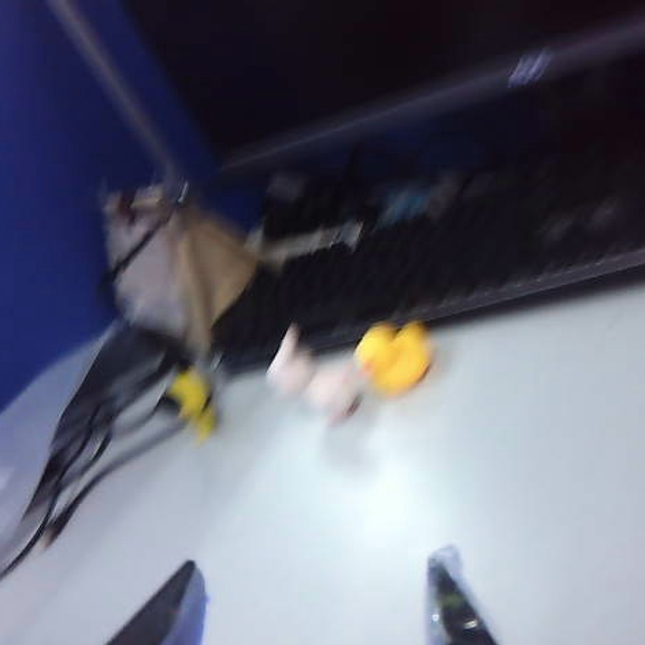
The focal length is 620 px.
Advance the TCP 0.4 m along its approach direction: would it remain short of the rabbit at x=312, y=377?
no
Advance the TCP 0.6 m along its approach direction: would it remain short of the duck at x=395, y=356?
no
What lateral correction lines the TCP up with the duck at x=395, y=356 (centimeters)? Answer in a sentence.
The left/right displacement of the duck at x=395, y=356 relative to the tool tip is 1.8 cm to the right.
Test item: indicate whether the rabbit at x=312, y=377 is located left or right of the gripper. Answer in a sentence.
Horizontally, the rabbit at x=312, y=377 is offset from the gripper to the left.
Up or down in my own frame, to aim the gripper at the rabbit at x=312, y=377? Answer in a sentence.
In the tool frame, pointing straight at the rabbit at x=312, y=377 requires the gripper to move down.
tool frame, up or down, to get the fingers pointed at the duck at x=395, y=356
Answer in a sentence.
In the tool frame, pointing straight at the duck at x=395, y=356 requires the gripper to move down.
